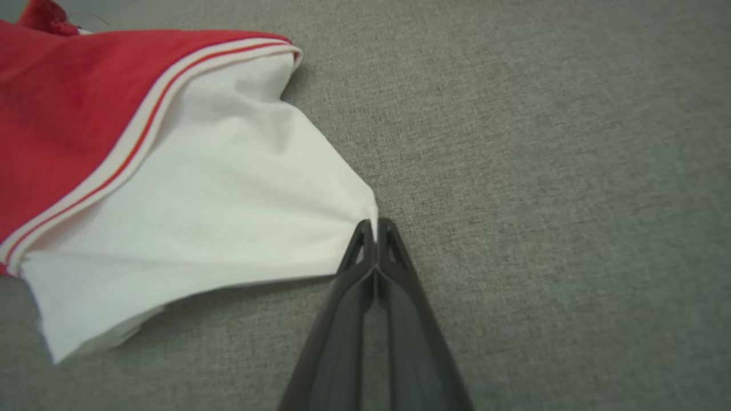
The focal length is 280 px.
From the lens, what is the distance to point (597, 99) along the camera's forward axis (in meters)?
0.107

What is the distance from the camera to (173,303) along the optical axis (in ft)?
0.332

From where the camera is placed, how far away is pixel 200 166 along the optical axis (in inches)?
4.37

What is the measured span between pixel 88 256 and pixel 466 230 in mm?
145

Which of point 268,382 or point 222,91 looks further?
point 222,91

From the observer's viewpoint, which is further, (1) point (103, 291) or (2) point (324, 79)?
(2) point (324, 79)

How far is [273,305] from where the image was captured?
0.095 metres

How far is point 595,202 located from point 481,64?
75 mm

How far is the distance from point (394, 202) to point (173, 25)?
0.225 m

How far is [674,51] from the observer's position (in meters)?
0.113

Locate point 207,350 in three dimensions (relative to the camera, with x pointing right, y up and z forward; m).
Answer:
(-0.053, -0.049, 0.093)

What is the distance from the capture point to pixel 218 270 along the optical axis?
99mm

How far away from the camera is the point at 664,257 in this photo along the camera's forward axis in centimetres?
8.0

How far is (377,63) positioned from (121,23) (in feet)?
0.793

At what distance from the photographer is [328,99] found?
13.0 cm

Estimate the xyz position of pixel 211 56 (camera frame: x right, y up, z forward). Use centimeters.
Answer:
(-6.5, 6.2, 11.7)

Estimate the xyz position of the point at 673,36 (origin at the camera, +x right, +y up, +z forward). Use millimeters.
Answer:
(138, 75, 118)

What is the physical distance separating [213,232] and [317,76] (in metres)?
0.088

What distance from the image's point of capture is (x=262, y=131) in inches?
4.53

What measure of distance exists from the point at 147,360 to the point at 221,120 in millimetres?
93

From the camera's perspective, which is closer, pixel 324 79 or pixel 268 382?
pixel 268 382
